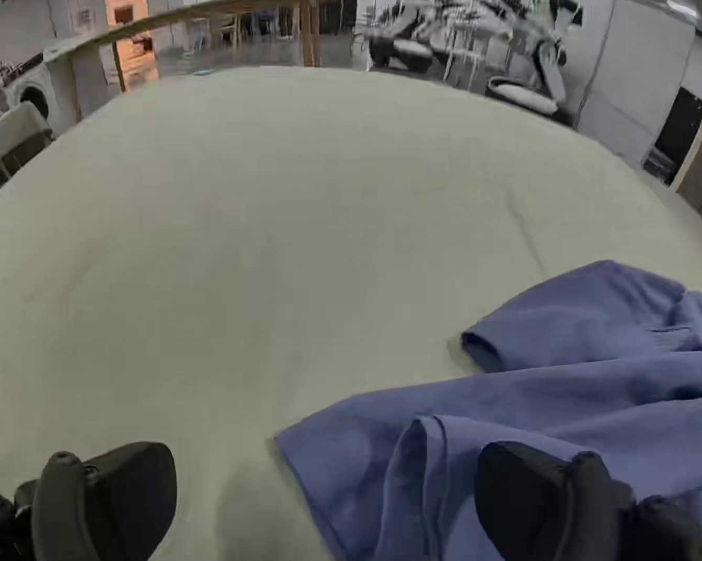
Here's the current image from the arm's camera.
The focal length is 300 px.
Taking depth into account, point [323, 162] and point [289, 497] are 27.8cm apart.
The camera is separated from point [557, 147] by 47.6cm.
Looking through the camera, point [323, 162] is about 28.3cm away.
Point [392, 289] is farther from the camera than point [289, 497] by 8.1cm.
